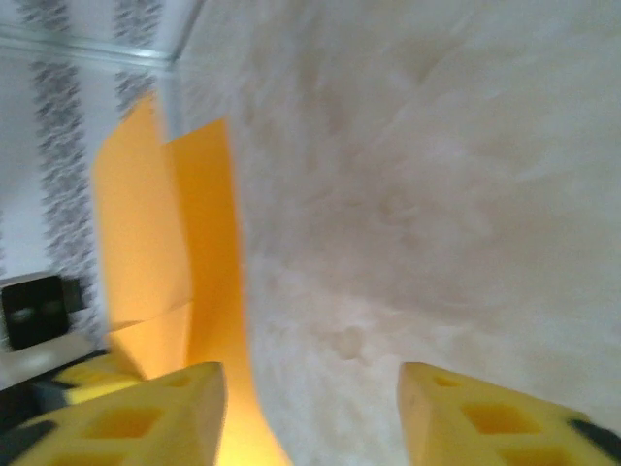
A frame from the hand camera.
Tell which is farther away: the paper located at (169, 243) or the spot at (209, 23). the spot at (209, 23)
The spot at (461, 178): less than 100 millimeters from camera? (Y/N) N
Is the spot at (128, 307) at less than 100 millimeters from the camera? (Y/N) N
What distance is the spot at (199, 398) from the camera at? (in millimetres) 75 millimeters
